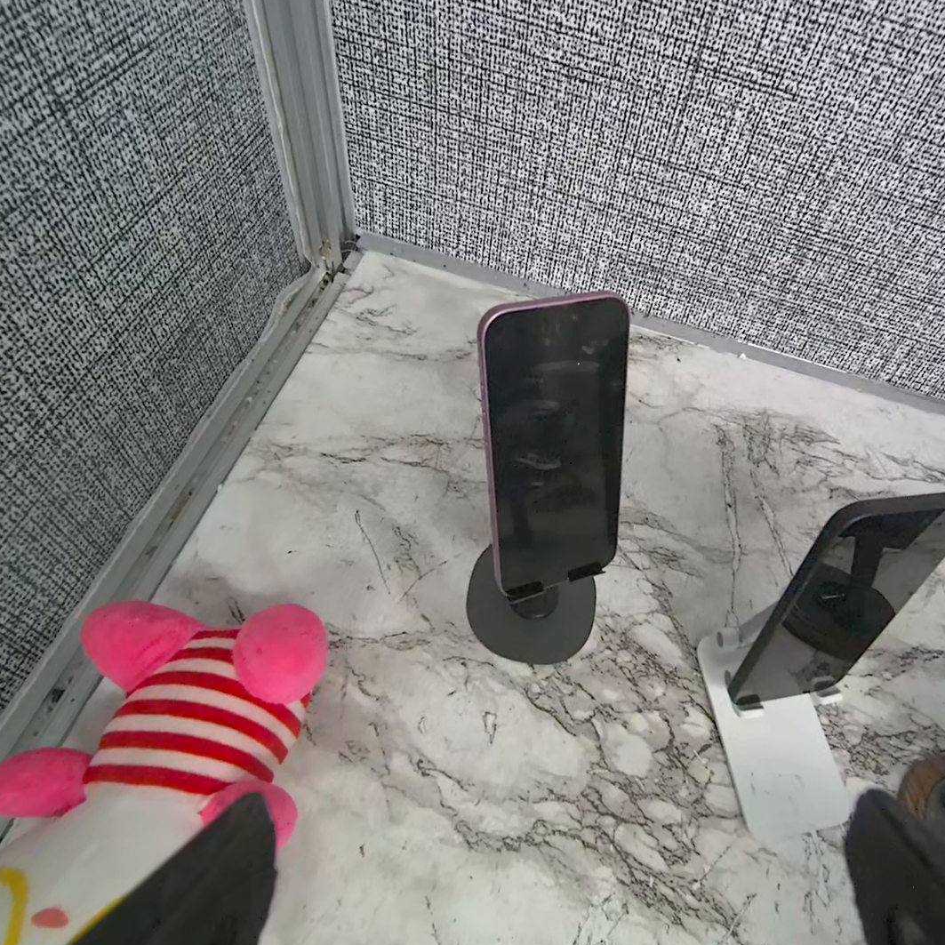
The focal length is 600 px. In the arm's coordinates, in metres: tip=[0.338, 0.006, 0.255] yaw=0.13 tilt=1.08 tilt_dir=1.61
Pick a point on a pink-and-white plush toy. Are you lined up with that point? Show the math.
Pink-and-white plush toy: pixel (204, 729)
Going straight down, the gripper lands at: (471, 899)
Error right in the picture ≈ -0.122 m
Error up in the picture ≈ 0.055 m
Picture right, in the arm's axes = (cos(yaw), sin(yaw)) = (cos(0.13), sin(0.13)) = (0.992, 0.130)
Picture up, in the arm's axes = (-sin(yaw), cos(yaw)) = (-0.130, 0.992)
Move = error right × picture right + error up × picture up = -0.122 × (0.992, 0.130) + 0.055 × (-0.130, 0.992) = (-0.128, 0.039) m
New position = tip + move = (0.338, 0.006) + (-0.128, 0.039) = (0.210, 0.045) m
Length of the move = √((-0.128)² + 0.039²) = 0.134 m
Lined up (within 0.02 m)? 0.134 ≥ 0.02, so no
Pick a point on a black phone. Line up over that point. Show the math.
Black phone: pixel (554, 344)
Going straight down, the gripper lands at: (471, 899)
Error right in the picture ≈ 0.014 m
Error up in the picture ≈ 0.186 m
Picture right, in the arm's axes = (cos(yaw), sin(yaw)) = (cos(0.13), sin(0.13)) = (0.992, 0.130)
Picture up, in the arm's axes = (-sin(yaw), cos(yaw)) = (-0.130, 0.992)
Move = error right × picture right + error up × picture up = 0.014 × (0.992, 0.130) + 0.186 × (-0.130, 0.992) = (-0.010, 0.186) m
New position = tip + move = (0.338, 0.006) + (-0.010, 0.186) = (0.328, 0.192) m
Length of the move = √((-0.010)² + 0.186²) = 0.186 m
Lined up already (within 0.02 m)? 0.186 ≥ 0.02, so no
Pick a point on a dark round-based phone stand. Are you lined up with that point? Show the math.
Dark round-based phone stand: pixel (536, 629)
Going straight down, the gripper lands at: (471, 899)
Error right in the picture ≈ 0.032 m
Error up in the picture ≈ 0.133 m
Picture right, in the arm's axes = (cos(yaw), sin(yaw)) = (cos(0.13), sin(0.13)) = (0.992, 0.130)
Picture up, in the arm's axes = (-sin(yaw), cos(yaw)) = (-0.130, 0.992)
Move = error right × picture right + error up × picture up = 0.032 × (0.992, 0.130) + 0.133 × (-0.130, 0.992) = (0.014, 0.136) m
New position = tip + move = (0.338, 0.006) + (0.014, 0.136) = (0.352, 0.142) m
Length of the move = √(0.014² + 0.136²) = 0.137 m
Lined up (within 0.02 m)? 0.137 ≥ 0.02, so no
